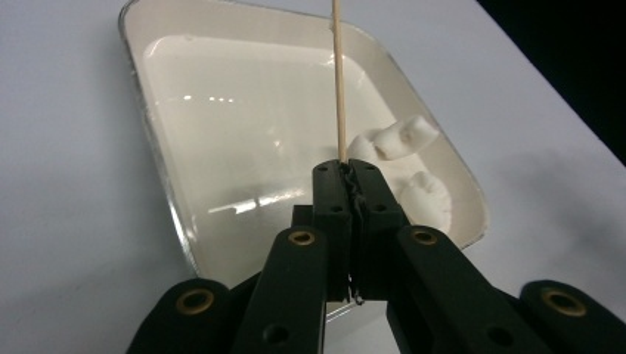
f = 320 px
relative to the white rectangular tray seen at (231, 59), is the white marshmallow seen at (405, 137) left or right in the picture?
Right.
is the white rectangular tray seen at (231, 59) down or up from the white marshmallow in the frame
Up.
